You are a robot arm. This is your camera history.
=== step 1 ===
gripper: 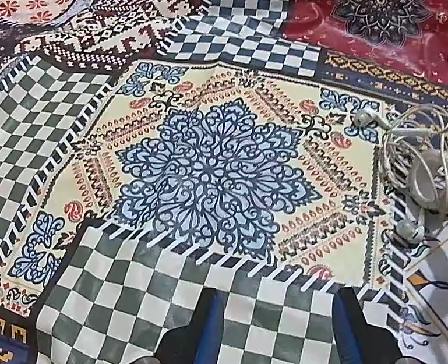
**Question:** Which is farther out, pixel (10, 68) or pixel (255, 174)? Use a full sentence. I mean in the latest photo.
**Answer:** Between pixel (10, 68) and pixel (255, 174), the one lying at greater depth is pixel (10, 68).

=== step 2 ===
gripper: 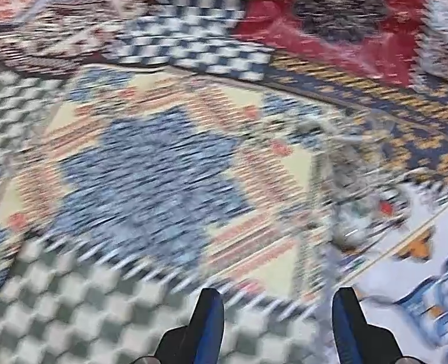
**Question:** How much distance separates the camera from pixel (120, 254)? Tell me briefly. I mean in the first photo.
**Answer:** In camera coordinates, pixel (120, 254) has a depth of 0.202 meters.

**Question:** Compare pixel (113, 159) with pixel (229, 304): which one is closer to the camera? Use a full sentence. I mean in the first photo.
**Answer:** Of pixel (113, 159) and pixel (229, 304), the camera is closer to pixel (229, 304).

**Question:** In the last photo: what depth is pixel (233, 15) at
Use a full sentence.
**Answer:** The distance between the camera and pixel (233, 15) comes out to 0.383 meters.

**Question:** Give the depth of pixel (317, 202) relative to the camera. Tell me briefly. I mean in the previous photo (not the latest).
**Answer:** Judging by eye, pixel (317, 202) is 0.222 meters from the camera.

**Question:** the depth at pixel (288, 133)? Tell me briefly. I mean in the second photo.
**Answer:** The camera sees pixel (288, 133) at a depth of 0.267 meters.

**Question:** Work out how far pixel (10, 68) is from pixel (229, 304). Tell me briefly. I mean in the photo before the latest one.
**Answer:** Between pixel (10, 68) and pixel (229, 304), the distance is 0.305 meters.

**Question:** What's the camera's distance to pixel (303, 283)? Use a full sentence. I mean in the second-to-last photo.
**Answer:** From where the picture was taken, pixel (303, 283) is about 0.189 meters away.

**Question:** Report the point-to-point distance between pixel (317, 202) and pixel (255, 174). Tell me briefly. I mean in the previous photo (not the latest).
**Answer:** As the crow flies, pixel (317, 202) to pixel (255, 174) is 0.045 meters.

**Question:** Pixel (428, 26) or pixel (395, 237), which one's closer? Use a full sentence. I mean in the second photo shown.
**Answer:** Of pixel (395, 237) and pixel (428, 26), the camera is closer to pixel (395, 237).

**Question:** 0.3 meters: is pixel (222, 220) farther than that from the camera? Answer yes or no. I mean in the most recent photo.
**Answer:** no

